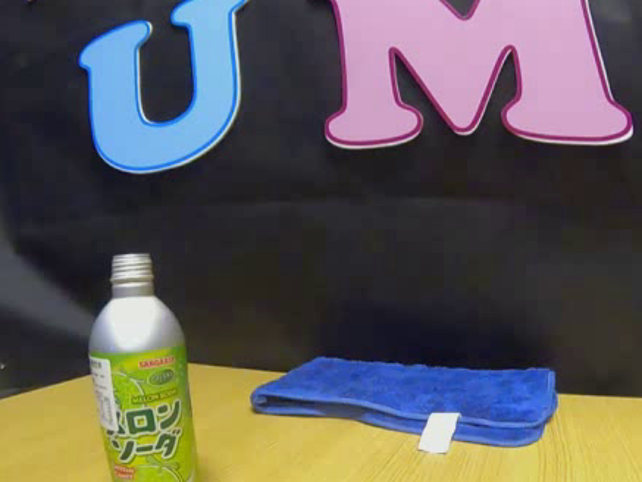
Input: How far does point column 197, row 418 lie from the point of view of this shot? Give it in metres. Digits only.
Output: 0.504
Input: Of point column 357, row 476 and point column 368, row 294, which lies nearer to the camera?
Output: point column 357, row 476
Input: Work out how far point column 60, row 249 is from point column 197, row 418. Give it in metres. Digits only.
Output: 0.538
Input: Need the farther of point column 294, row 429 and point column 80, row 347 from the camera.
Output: point column 80, row 347
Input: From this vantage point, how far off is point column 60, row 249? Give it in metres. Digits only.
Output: 0.828
